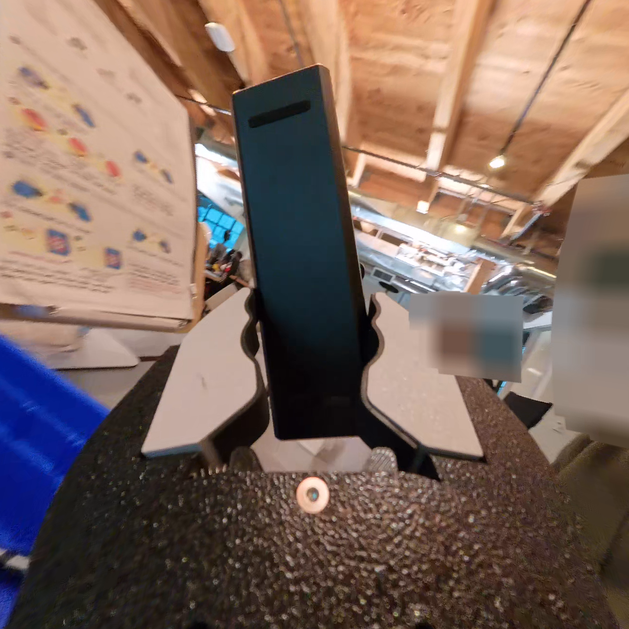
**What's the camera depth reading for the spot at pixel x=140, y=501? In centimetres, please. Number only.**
5.1

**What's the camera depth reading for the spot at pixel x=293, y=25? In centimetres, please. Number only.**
277.3

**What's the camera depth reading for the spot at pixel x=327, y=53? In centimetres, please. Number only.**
262.7

